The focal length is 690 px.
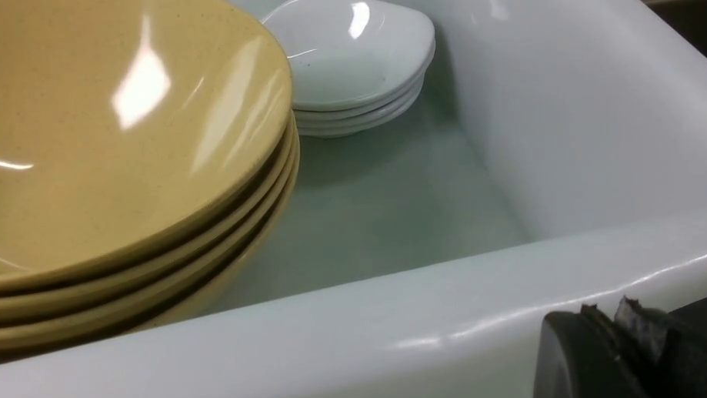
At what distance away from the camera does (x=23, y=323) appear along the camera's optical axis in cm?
24.2

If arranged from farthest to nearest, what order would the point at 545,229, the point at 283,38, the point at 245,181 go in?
the point at 283,38, the point at 545,229, the point at 245,181

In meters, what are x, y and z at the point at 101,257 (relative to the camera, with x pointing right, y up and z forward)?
(-0.084, -0.020, 0.232)

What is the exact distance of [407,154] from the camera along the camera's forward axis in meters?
0.456

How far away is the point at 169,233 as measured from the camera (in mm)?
243

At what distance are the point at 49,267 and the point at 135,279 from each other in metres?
0.031

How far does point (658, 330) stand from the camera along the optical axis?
10.6cm

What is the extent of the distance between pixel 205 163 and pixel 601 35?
0.203 metres

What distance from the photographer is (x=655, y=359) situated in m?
0.099

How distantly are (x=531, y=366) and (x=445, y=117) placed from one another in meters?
0.302

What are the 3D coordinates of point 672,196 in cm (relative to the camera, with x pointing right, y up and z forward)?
(12.1, 0.1, 26.7)

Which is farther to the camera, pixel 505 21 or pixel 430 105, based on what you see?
pixel 430 105

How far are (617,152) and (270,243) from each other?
0.197 m

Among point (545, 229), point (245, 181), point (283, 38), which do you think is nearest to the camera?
point (245, 181)

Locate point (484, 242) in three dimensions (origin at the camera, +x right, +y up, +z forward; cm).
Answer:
(7.4, -2.4, 39.6)

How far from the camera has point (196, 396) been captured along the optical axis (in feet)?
0.588

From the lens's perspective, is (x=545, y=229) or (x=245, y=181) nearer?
(x=245, y=181)

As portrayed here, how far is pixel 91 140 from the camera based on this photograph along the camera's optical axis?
38.7 cm

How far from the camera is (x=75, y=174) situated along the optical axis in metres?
0.381

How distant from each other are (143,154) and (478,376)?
25.5cm

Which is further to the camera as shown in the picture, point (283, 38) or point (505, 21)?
point (283, 38)

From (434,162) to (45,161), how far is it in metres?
0.232

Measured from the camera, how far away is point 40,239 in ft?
1.155
